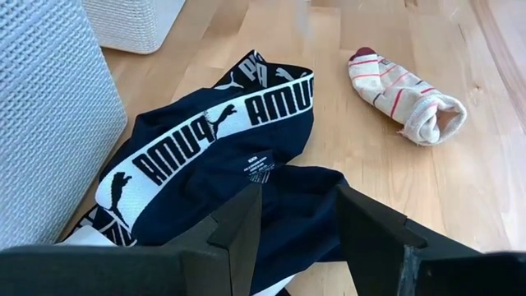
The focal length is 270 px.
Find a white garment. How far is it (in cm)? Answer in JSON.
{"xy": [430, 112], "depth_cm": 23.1}
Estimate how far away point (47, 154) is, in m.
0.18
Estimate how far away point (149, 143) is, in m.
0.18
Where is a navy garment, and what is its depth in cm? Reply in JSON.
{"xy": [214, 143], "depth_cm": 21.9}
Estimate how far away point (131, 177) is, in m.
0.16
